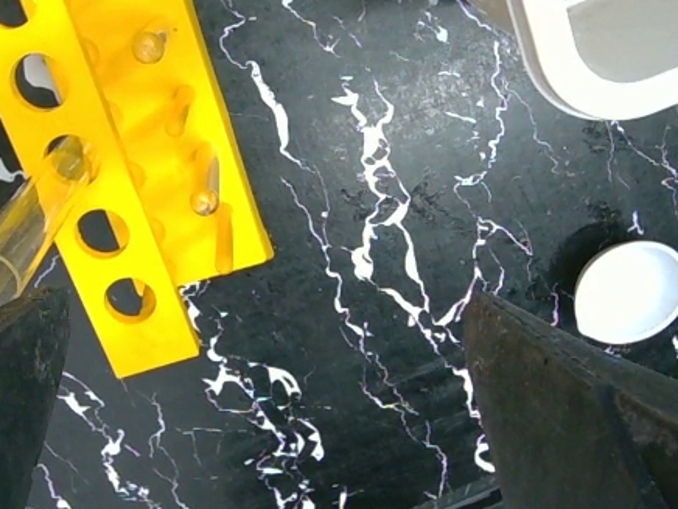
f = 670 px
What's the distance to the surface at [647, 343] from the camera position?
44.1 centimetres

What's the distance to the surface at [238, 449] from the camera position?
43.0 centimetres

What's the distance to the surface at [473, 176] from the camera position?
37.7 centimetres

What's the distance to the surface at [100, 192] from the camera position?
25.7 centimetres

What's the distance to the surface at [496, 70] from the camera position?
35.5 centimetres

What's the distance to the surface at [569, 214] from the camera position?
39.6 centimetres

